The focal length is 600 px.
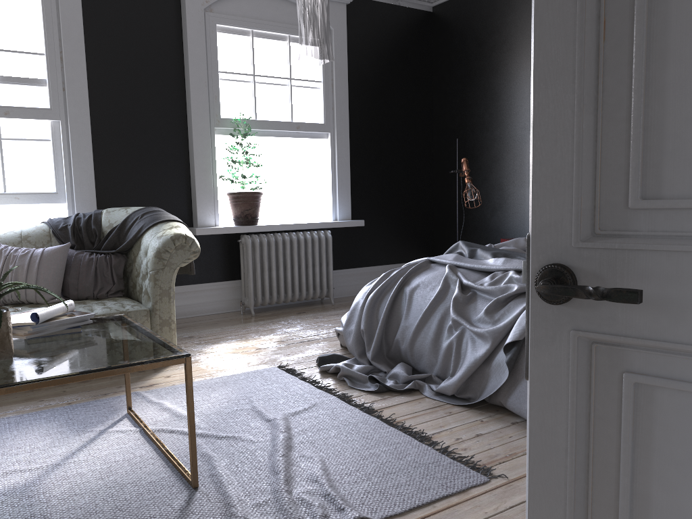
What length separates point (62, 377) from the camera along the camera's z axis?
2123 millimetres

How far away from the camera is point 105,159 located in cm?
557

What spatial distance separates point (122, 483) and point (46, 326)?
0.78 metres

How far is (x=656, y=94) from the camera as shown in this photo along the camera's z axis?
1011 millimetres

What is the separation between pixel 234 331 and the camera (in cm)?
539

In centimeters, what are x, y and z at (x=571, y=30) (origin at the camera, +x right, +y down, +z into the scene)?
(40, -43, 107)

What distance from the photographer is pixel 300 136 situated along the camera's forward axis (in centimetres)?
660

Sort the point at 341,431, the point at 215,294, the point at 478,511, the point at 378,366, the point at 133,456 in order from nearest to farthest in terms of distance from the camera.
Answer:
the point at 478,511
the point at 133,456
the point at 341,431
the point at 378,366
the point at 215,294

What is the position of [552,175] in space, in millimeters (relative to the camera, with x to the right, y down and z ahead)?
(386, -180, 1122)

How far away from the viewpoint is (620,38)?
3.40ft

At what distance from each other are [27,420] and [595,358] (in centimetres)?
313

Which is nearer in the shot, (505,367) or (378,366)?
(505,367)

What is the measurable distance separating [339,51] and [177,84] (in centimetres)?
188

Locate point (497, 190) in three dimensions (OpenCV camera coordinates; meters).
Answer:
(1.74, -0.94, 6.90)

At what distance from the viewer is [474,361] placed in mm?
3298

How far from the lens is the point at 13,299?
4.32 metres

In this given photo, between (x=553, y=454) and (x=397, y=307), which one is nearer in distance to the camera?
(x=553, y=454)

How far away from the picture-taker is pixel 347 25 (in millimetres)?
6865

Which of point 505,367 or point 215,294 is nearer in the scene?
point 505,367

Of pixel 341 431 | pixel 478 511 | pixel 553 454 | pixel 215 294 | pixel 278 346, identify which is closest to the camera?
pixel 553 454

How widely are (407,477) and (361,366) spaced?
1.42 m

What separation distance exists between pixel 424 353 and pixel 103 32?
13.7 feet

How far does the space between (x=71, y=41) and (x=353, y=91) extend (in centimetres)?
305
